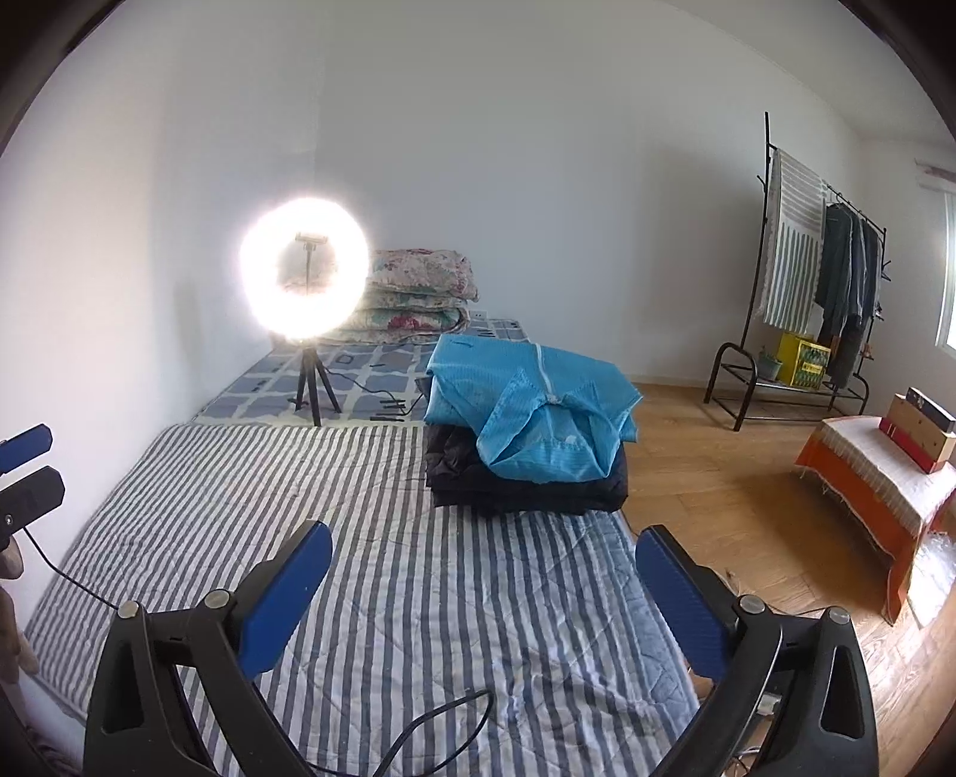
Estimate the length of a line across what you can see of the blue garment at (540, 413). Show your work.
Real size ≈ 31.2 cm
Opposite edges: (429, 400), (634, 425)
Apparent size = √((634 − 429)² + (425 − 400)²) = 207 px
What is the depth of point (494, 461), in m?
0.436
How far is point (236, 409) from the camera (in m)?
0.801
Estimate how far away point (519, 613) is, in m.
0.395
